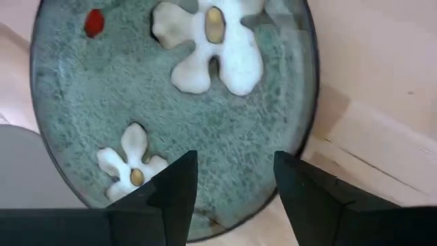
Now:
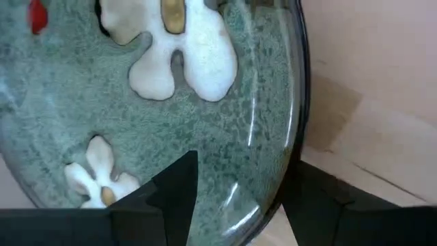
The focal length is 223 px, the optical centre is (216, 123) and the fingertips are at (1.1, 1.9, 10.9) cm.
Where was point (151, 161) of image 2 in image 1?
[182, 145]
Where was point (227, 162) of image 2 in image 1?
[249, 144]
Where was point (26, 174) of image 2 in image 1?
[62, 156]
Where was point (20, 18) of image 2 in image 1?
[78, 23]
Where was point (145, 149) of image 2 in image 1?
[178, 134]
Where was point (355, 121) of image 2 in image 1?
[346, 118]
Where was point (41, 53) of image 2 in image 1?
[91, 52]
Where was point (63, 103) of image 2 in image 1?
[105, 95]
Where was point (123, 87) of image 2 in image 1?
[165, 83]
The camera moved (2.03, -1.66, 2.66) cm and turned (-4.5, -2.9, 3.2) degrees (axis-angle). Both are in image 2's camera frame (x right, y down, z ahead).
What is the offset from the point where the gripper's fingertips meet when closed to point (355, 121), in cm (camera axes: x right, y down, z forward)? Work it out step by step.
Match in image 1: (346, 118)
Lens distortion: small
Without the rotation = (346, 118) rotated by (4.5, 2.9, -3.2) degrees = (361, 92)
Shift in y = 92 - 121 = -29 px
Pixels from centre = 92 - 123 = -31 px
Depth = (focal length * move down - pixels from centre * move ahead) / shift = (223 * (-1.66) - (-31) * 2.66) / (-29) = (-370.18 - (-82.46)) / (-29) = -287.72 / (-29) = 9.9 cm
Right of the camera = (x - centre x) * depth / focal length = (355 - 216) * 9.9 / 223 = 6.2 cm
Down from the camera = (y - centre y) * depth / focal length = (121 - 123) * 9.9 / 223 = -0.1 cm
Offset = (right, down, depth) - fingertips = (6.2, -0.1, 9.9) - (1.1, 1.9, 10.9) = (5.1, -2.0, -1.0) cm
Between the fingers? no
